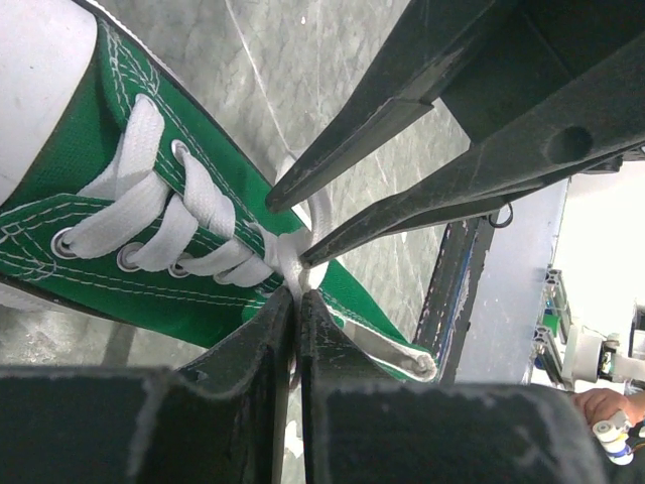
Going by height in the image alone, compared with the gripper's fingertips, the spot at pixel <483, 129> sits higher.
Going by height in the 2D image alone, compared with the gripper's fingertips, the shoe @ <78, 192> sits higher.
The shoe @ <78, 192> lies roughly 3in from the fingertips.
